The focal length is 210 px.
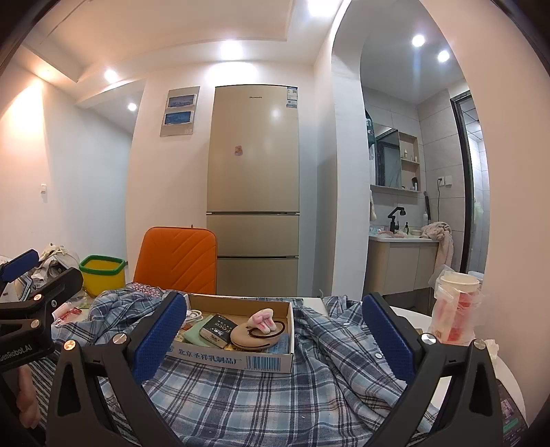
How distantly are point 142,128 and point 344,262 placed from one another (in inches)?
80.41

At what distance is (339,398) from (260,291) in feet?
3.311

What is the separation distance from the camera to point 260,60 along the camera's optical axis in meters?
1.532

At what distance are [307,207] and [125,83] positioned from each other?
237.5 centimetres

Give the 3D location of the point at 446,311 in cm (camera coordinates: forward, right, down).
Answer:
(26.2, 30.6, 14.2)

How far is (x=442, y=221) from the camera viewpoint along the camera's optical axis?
1528 mm

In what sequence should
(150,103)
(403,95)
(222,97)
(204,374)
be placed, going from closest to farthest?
(204,374) → (222,97) → (150,103) → (403,95)

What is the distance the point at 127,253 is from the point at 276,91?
1.785 metres

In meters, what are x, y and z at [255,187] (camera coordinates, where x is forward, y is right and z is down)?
(1.136, -0.104, -0.244)

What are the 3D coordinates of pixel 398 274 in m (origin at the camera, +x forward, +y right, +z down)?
(1.331, 0.899, 0.308)

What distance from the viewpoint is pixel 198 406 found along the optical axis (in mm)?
179

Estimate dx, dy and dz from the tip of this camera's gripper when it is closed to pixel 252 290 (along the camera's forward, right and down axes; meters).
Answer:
(1.046, -0.132, 0.300)

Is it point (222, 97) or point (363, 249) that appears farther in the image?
point (363, 249)

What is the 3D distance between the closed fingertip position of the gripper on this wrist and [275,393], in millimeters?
195

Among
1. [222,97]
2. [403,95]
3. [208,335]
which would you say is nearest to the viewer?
[208,335]

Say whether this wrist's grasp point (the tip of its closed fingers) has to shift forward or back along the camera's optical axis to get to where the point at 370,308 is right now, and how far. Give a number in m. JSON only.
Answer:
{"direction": "back", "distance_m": 0.033}

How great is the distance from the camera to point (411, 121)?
5.558ft

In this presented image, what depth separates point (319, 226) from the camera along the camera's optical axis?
5.292ft

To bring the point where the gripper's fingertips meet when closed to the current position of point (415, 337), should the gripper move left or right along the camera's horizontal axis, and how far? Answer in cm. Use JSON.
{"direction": "right", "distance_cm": 5.5}

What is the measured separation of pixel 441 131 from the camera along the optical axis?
141.2cm

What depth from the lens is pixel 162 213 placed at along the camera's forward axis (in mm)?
1591

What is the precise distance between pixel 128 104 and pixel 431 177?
3662 millimetres

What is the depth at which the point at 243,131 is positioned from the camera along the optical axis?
43.50 inches

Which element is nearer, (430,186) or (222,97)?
(222,97)

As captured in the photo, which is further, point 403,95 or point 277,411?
point 403,95

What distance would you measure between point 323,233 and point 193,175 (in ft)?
3.687

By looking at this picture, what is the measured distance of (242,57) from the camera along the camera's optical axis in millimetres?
1485
